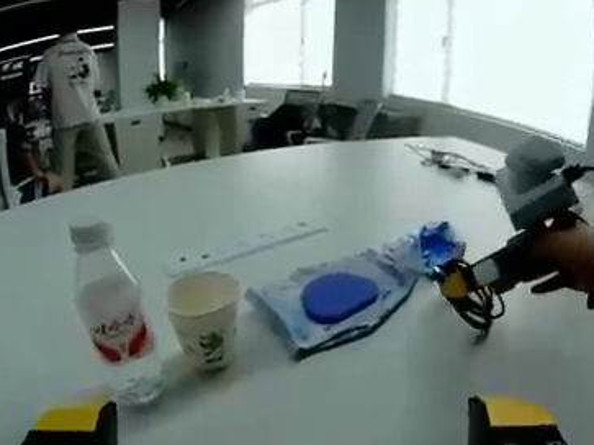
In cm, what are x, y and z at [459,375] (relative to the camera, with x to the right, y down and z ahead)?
(17.3, 15.6, 31.1)

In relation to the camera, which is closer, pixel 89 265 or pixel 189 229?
pixel 89 265

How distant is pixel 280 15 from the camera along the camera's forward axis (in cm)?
356.8

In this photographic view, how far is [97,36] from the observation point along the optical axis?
4586mm

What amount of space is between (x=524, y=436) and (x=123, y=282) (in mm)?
252

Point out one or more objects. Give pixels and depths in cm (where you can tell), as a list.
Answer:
- clear water bottle (110, 311)
- paper cup (205, 318): 27.7 cm
- smaller bright blue packet (437, 247): 54.4 cm
- long pale strip (247, 247): 55.1 cm
- flat light-blue packet (333, 300): 41.1 cm

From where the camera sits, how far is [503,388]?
0.950 ft

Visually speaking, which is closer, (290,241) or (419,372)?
(419,372)

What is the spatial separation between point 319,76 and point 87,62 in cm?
225.7

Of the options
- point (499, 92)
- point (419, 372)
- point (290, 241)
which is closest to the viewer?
point (419, 372)

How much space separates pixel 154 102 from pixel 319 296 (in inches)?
137.17

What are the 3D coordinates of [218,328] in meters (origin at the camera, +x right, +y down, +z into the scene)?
(-0.069, 0.093, 0.291)

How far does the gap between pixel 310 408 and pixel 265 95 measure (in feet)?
13.548

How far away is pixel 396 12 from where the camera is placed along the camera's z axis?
250.0 cm

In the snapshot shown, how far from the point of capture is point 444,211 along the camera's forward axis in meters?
0.742

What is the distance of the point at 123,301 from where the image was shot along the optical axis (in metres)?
0.227

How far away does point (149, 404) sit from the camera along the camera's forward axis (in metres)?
0.266

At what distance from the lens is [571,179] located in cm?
24.3
